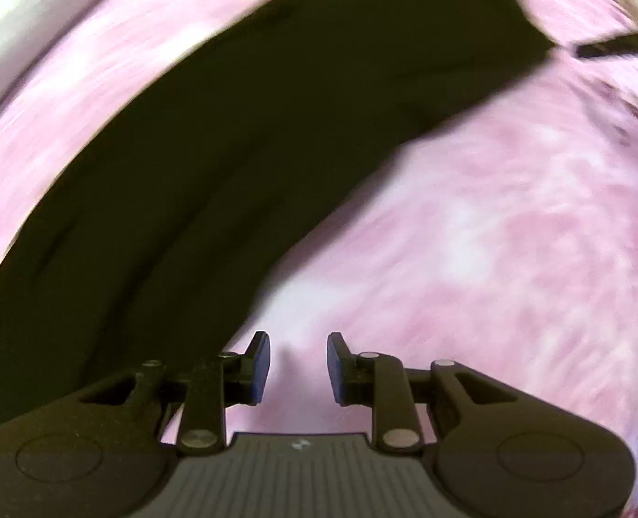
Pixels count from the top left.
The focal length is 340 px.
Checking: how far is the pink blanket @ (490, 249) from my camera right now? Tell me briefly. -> Measured from the camera, the pink blanket @ (490, 249) is 20.7cm away.
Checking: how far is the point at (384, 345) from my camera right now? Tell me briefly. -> Measured from the camera, the point at (384, 345) is 19.5cm away.
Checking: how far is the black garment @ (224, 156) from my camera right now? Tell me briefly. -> Measured from the camera, the black garment @ (224, 156) is 21.2cm away.
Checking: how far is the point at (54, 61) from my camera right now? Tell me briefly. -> Measured from the camera, the point at (54, 61) is 27.2cm away.
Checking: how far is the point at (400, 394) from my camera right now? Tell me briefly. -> Measured from the camera, the point at (400, 394) is 8.2cm away.
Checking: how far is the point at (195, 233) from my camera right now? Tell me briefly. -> Measured from the camera, the point at (195, 233) is 20.5cm away.
